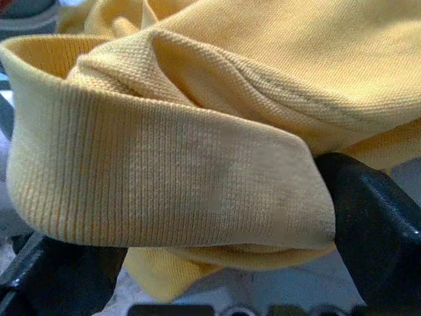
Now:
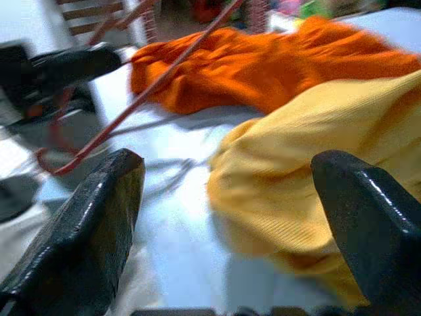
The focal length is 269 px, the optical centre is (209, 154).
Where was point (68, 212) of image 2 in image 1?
on the gripper
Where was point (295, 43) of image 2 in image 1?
out of view
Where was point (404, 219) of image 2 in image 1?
on the gripper
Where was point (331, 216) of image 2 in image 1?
on the gripper
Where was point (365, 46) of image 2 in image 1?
out of view
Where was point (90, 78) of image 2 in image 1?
out of view
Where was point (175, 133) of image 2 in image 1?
out of view
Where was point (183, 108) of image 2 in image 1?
out of view
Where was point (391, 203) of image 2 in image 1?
on the gripper
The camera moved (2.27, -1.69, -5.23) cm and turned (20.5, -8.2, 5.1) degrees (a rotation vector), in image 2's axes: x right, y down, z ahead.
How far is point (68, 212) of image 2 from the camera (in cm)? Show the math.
Same point in image 1: it moves with the camera, so can't triangulate
Depth by eye ≈ 6.3 cm
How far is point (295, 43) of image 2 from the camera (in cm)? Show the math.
Same point in image 1: out of view, so can't triangulate
Depth by eye ≈ 31.6 cm
